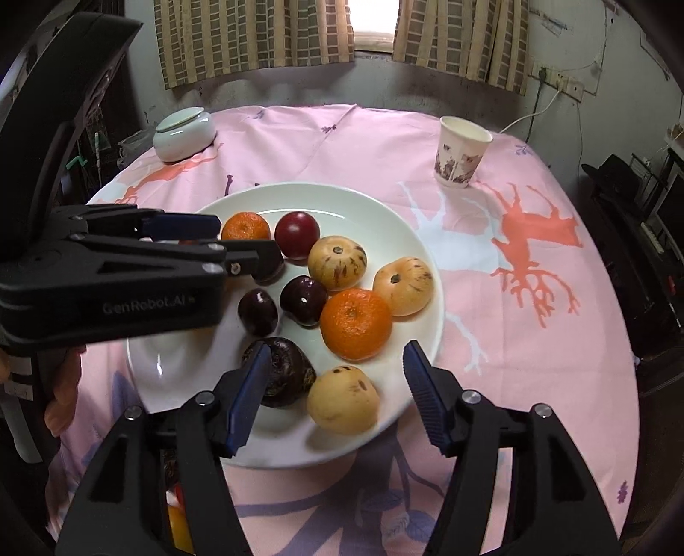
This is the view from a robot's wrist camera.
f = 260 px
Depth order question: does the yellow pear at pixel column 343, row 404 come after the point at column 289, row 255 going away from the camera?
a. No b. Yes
a.
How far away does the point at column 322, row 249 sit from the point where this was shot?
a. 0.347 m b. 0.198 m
b.
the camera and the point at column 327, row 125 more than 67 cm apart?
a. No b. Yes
a.
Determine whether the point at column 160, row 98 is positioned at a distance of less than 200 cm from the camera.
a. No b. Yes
b.
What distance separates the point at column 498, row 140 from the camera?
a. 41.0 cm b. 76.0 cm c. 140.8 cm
a.
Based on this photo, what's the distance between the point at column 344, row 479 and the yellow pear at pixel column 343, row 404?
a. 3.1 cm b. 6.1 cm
b.
